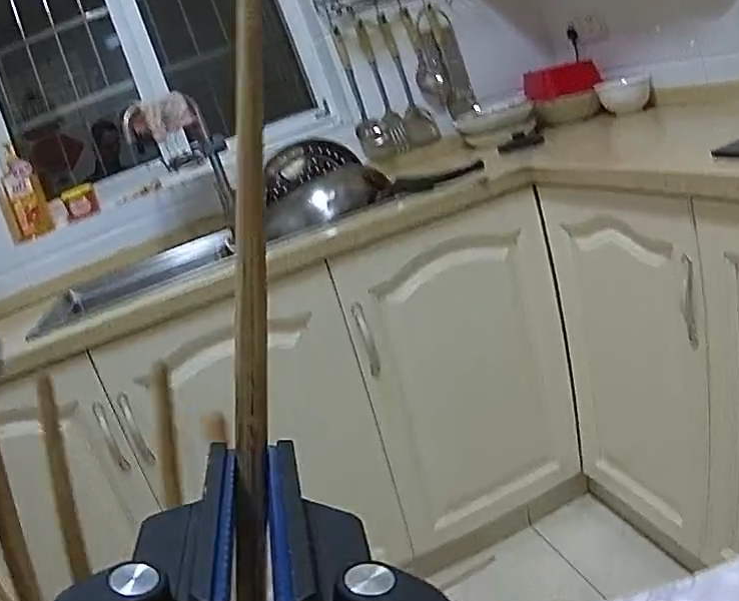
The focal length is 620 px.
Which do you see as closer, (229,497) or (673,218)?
(229,497)

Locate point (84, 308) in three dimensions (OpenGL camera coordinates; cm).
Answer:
(-59.2, -1.5, -119.9)

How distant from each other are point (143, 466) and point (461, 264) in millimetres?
678

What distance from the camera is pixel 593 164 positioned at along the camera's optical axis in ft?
3.238

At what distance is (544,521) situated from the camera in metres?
1.342

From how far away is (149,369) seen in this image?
3.239ft

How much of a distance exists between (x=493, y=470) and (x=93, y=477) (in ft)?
2.635

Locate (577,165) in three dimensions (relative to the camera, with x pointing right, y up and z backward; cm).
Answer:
(36.7, 22.9, -102.0)

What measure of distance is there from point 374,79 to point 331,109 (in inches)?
5.68

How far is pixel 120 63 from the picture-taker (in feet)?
4.819

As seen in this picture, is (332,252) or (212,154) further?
(212,154)

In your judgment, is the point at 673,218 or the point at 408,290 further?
the point at 408,290

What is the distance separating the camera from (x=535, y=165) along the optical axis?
3.693ft

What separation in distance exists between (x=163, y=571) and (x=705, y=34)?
152.4cm

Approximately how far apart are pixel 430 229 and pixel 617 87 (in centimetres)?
75.0

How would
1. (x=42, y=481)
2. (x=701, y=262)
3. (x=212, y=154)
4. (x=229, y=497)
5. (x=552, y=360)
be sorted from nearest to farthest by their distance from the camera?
(x=229, y=497)
(x=701, y=262)
(x=42, y=481)
(x=552, y=360)
(x=212, y=154)

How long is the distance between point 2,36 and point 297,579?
68.86 inches

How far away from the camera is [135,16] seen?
1452 millimetres

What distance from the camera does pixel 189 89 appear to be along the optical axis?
1547mm

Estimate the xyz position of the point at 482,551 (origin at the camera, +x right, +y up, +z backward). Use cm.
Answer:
(27.2, -55.9, -130.8)

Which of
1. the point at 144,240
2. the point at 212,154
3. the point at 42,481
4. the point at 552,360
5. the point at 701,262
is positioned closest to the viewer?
the point at 701,262

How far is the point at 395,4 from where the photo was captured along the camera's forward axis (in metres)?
1.569

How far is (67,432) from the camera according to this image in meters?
0.960
